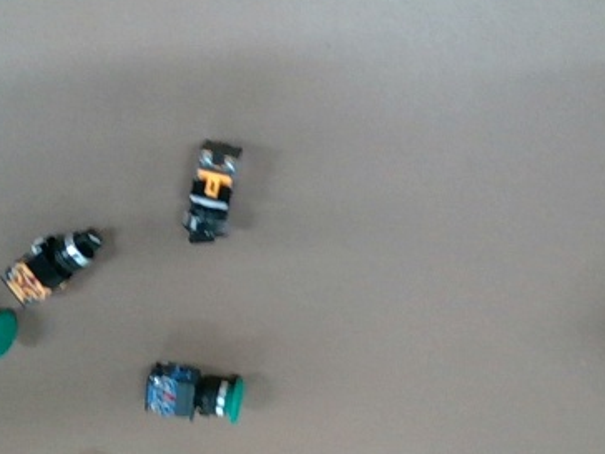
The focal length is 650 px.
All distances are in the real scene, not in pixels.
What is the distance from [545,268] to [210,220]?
0.269 meters

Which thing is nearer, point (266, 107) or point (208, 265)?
point (266, 107)

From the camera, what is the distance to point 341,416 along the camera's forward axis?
1.831 feet

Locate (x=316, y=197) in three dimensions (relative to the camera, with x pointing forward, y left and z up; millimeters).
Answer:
(500, -11, 23)

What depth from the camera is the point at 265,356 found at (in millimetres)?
542

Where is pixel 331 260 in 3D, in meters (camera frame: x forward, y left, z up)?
(0.516, -0.023, -0.027)

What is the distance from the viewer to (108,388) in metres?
0.553

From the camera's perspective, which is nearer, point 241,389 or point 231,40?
point 231,40

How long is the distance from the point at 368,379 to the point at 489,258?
145 mm

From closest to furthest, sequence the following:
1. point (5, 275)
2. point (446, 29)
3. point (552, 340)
point (446, 29) < point (5, 275) < point (552, 340)

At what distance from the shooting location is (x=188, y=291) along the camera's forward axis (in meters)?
0.525

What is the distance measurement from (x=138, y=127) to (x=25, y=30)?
0.105 m

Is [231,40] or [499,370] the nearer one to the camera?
[231,40]

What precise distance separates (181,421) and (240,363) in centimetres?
7.9

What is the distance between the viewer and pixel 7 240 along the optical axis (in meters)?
0.515

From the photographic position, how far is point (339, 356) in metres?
0.541

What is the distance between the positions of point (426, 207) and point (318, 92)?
12.1 centimetres

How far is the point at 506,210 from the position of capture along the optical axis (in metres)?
0.501

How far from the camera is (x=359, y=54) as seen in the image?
46.9 cm

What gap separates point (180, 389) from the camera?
0.522m

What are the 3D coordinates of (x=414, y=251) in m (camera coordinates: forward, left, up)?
(0.513, -0.089, -0.020)

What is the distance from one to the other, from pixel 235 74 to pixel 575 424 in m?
0.414

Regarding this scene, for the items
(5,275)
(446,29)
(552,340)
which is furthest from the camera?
(552,340)
